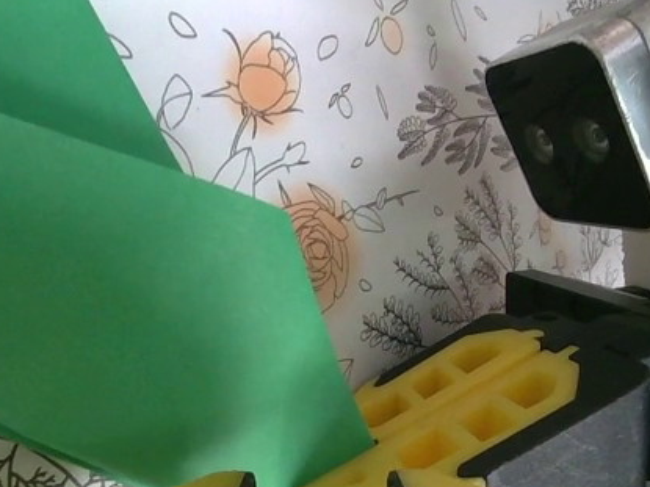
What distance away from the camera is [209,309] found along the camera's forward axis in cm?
10.1

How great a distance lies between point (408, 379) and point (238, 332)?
5.1 cm

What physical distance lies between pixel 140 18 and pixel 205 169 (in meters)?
0.029

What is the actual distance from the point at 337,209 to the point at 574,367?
0.061 metres

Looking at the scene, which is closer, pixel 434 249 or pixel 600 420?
pixel 600 420

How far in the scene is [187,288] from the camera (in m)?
0.098

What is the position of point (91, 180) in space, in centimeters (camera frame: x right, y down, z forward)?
(-3.4, -0.9, 8.7)

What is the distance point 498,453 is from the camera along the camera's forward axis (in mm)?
102

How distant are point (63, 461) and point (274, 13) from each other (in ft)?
0.319

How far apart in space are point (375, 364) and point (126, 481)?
0.071 metres

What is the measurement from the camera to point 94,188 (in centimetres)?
8.8

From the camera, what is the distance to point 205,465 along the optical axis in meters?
0.107

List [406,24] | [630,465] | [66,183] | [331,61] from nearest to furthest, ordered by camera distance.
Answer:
[66,183], [630,465], [331,61], [406,24]

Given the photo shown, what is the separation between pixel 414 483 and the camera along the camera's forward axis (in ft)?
0.267

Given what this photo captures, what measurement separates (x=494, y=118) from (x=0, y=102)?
0.151m

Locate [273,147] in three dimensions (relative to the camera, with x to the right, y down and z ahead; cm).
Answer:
(-1.1, -2.0, 13.1)

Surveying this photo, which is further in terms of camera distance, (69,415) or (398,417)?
(398,417)

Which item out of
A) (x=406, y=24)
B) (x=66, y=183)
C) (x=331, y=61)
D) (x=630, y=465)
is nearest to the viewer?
(x=66, y=183)

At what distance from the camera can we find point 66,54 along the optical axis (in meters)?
0.096

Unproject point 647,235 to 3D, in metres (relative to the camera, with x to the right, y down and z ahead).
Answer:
(0.081, -0.002, 0.154)

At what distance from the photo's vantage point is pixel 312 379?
115mm

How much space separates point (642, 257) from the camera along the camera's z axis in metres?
0.157

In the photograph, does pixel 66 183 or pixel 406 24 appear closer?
pixel 66 183
